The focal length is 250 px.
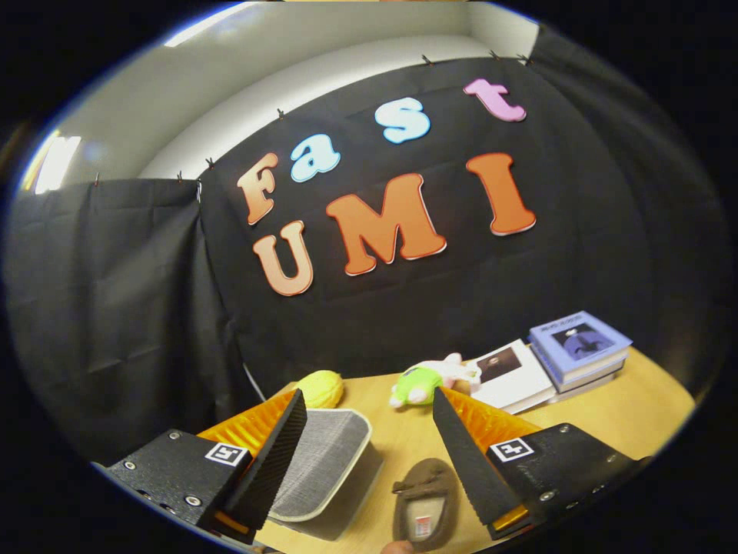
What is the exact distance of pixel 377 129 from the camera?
2.613 feet

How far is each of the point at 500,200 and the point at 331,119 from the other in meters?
0.764

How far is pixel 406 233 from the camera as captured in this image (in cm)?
81.0

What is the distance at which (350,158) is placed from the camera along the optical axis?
0.845 m

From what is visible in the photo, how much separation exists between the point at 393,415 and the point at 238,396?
2.986 ft

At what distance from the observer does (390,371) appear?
0.885 metres

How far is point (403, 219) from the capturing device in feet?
2.645

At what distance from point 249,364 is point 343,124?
53.27 inches

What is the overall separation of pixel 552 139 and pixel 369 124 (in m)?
0.698

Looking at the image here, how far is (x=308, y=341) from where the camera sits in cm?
100.3

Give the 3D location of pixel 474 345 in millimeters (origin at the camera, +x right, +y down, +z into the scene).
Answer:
(359, 261, 772)

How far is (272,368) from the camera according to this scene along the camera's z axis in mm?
1091

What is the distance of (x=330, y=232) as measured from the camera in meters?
0.905

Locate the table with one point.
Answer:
(639,415)

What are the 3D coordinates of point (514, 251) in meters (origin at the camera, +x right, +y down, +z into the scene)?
(0.462, -0.096, 0.704)

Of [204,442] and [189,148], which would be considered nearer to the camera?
[204,442]

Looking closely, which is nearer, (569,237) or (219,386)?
(569,237)
